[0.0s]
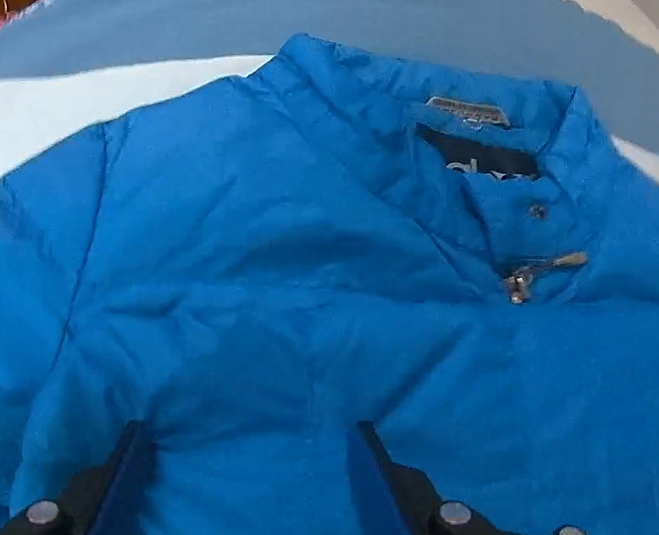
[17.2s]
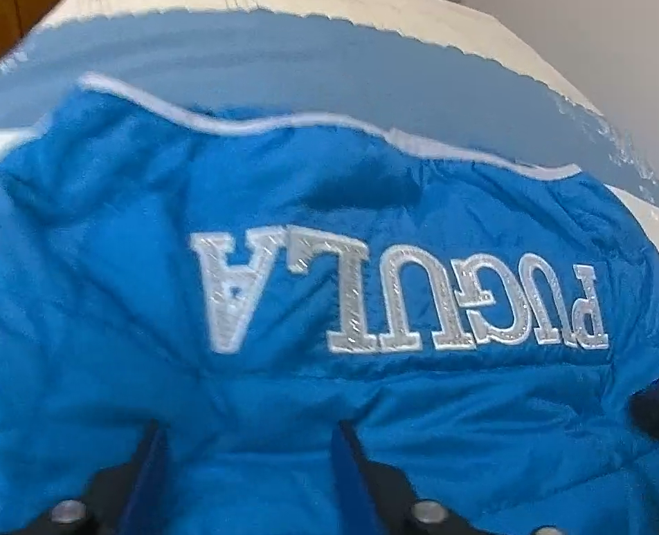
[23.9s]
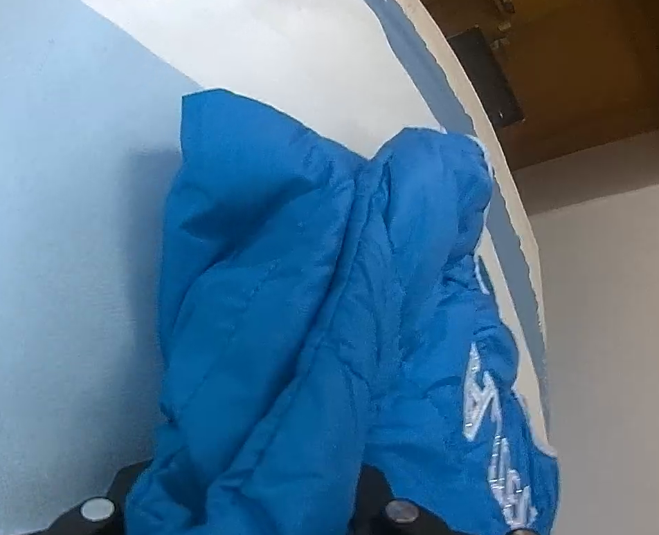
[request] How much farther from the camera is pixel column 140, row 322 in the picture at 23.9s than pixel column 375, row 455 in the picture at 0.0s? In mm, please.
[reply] 41mm.
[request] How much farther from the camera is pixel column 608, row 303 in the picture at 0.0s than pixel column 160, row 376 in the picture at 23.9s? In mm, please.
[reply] 21mm.
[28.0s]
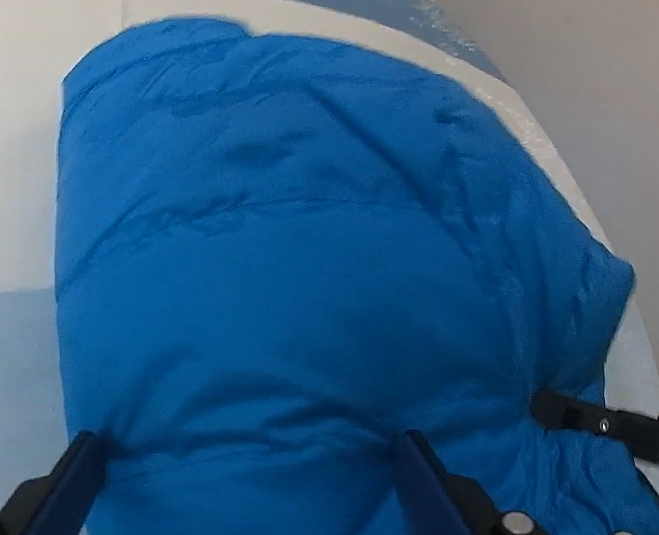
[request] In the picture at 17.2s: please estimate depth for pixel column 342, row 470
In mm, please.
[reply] 105mm.
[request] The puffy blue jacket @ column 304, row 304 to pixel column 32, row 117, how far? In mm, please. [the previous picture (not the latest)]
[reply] 120mm.
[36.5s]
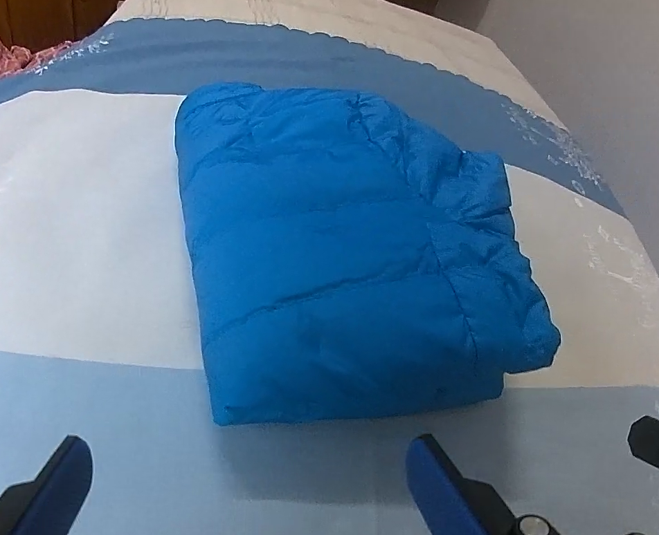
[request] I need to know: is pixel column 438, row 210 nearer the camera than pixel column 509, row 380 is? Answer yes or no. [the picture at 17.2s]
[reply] No.
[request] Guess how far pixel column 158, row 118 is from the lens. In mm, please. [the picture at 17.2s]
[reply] 192mm.
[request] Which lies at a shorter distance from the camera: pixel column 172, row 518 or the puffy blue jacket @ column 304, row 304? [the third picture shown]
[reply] Pixel column 172, row 518.
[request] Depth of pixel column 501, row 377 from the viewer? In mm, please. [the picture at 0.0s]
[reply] 132mm.
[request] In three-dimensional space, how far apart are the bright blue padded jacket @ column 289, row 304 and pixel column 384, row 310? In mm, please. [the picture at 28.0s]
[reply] 29mm.
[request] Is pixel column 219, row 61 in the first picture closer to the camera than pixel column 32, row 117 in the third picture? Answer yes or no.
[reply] No.
